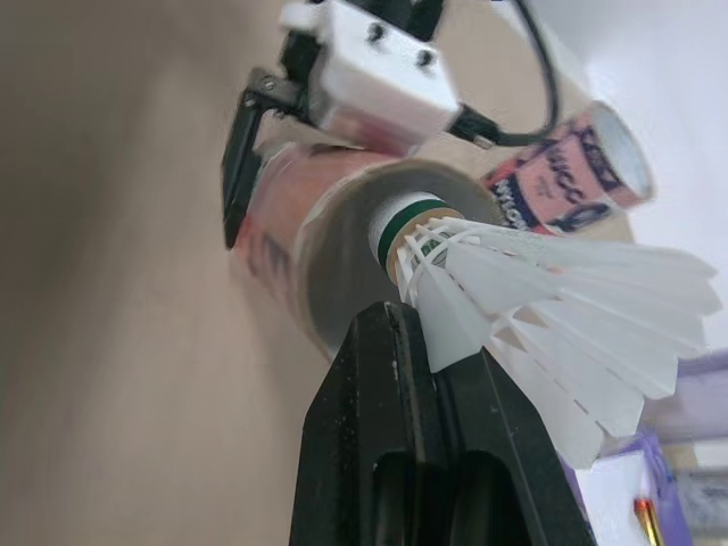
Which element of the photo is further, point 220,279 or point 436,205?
point 220,279

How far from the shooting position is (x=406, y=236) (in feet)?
0.356

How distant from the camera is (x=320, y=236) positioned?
126 millimetres

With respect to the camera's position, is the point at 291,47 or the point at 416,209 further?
the point at 291,47

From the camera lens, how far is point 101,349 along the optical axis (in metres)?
0.182

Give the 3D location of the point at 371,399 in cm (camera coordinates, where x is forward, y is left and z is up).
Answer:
(6.2, -0.1, -1.7)

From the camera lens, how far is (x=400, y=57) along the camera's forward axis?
0.147 meters

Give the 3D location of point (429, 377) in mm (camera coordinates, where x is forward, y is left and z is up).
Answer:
(67, -10, -15)

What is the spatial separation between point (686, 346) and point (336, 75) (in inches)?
4.54

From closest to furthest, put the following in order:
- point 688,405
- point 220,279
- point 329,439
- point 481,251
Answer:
point 329,439
point 481,251
point 220,279
point 688,405

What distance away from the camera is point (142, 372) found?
0.189m

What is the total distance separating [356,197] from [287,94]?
0.077 m

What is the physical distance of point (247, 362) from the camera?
22.1 cm

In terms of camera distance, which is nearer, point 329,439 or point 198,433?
point 329,439

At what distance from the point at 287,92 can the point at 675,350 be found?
0.512 ft

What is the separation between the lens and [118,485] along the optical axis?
16.9 centimetres

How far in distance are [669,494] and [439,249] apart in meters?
0.374

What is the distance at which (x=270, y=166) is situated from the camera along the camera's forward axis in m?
0.186

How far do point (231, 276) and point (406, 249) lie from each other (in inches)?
5.83

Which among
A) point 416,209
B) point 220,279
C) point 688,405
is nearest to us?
point 416,209

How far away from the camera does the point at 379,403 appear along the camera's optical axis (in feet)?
0.202

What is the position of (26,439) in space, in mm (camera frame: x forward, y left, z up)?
(157, 119, -58)

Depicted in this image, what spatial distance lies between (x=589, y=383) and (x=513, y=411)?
36 mm
